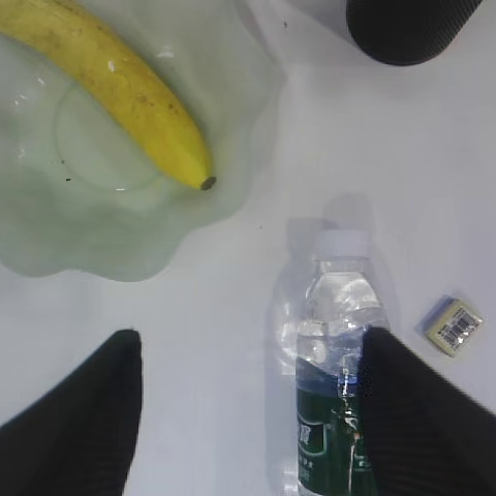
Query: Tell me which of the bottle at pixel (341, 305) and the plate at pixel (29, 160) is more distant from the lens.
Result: plate
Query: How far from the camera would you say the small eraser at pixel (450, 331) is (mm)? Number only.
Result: 325
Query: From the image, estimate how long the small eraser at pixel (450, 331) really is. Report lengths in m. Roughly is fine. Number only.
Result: 0.03
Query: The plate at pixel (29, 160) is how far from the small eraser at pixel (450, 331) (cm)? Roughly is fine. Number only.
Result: 30
